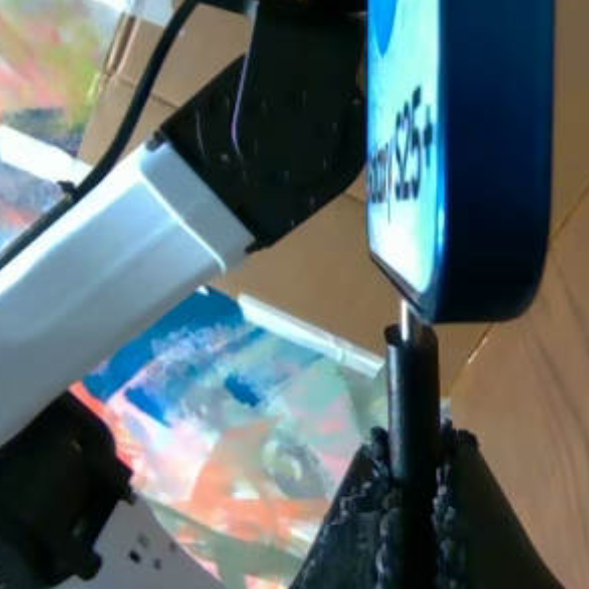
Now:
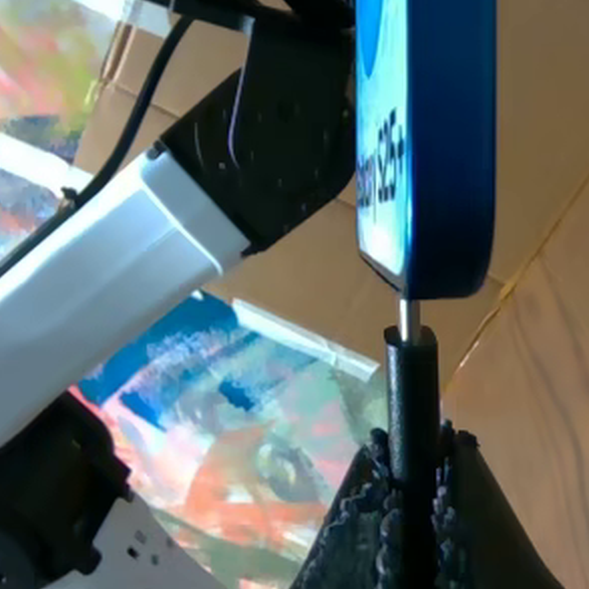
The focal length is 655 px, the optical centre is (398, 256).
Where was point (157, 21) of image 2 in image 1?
[160, 10]
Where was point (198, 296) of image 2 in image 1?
[203, 291]
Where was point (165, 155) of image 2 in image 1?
[165, 146]
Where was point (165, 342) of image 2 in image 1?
[170, 338]
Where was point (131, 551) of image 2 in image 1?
[133, 555]
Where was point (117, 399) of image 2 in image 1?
[122, 394]
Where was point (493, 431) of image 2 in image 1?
[501, 428]
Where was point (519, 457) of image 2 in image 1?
[529, 456]
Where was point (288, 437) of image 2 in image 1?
[294, 433]
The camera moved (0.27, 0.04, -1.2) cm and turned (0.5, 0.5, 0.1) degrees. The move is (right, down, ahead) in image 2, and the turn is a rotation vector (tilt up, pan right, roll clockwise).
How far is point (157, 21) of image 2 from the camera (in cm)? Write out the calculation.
In image 1: (160, 10)
Lens distortion: small
With the camera's turn undone = (160, 10) rotated by (-0.5, -0.5, -0.1) degrees = (154, 16)
Parallax in y = 16 - 21 = -5 px, too small to triangulate
Depth by eye: about 78.8 cm
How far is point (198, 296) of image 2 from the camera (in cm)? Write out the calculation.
In image 1: (203, 291)
Lens distortion: small
With the camera's turn undone = (203, 291) rotated by (-0.5, -0.5, -0.1) degrees = (197, 297)
Parallax in x = 197 - 198 = -1 px, too small to triangulate
Depth by eye: about 102.3 cm
